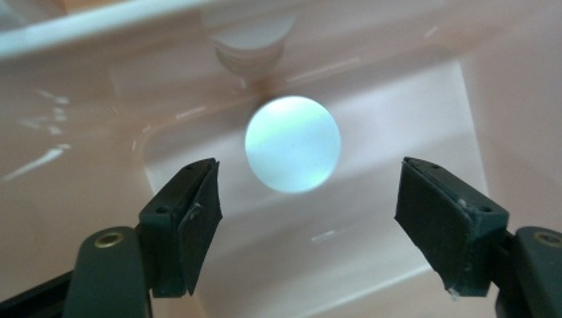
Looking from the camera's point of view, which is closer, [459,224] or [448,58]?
[459,224]

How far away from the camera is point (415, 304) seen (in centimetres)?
18.0

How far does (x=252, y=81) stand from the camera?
0.17 m

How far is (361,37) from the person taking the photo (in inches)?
6.58

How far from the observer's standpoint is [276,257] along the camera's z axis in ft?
0.59

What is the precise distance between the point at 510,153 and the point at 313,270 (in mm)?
141

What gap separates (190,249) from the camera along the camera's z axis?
0.07 metres

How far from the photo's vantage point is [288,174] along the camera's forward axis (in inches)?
4.69

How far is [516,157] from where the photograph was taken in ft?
0.56

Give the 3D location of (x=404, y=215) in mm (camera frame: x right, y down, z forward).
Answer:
(43, 19, 99)

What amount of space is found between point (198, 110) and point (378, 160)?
0.374 ft

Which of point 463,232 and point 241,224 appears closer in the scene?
point 463,232

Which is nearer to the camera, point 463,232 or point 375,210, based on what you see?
point 463,232

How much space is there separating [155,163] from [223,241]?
61 mm

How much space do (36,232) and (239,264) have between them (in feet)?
0.38

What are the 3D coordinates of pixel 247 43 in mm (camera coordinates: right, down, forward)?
(-12, -43, 105)

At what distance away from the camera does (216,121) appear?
6.53 inches
